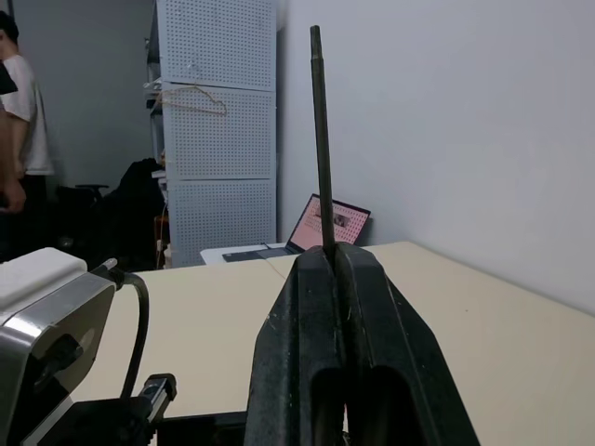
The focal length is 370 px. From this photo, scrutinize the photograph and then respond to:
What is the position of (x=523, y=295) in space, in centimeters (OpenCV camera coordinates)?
(39.9, 12.4, 62.6)

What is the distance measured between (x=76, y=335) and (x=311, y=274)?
8.4 centimetres

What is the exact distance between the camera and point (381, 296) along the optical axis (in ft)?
0.233

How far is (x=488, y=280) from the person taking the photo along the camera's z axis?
2.262ft

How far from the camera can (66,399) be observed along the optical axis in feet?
0.449

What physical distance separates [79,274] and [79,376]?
46 mm

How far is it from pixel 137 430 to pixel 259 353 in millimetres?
110

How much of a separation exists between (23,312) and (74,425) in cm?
5.8

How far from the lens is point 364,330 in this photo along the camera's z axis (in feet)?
0.211

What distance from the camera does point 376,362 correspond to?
6.0 centimetres

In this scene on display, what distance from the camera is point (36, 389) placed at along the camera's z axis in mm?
110

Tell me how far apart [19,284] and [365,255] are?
0.338 ft

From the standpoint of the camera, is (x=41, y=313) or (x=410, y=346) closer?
(x=410, y=346)

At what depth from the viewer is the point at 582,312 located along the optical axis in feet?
1.884

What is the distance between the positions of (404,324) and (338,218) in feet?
3.591

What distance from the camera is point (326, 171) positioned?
0.096 m

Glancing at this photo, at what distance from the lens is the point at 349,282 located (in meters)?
0.075

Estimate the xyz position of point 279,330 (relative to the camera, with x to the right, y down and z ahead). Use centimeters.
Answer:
(-0.3, 2.0, 6.7)

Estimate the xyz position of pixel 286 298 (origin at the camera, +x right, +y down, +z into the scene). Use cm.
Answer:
(-0.1, 1.5, 7.5)
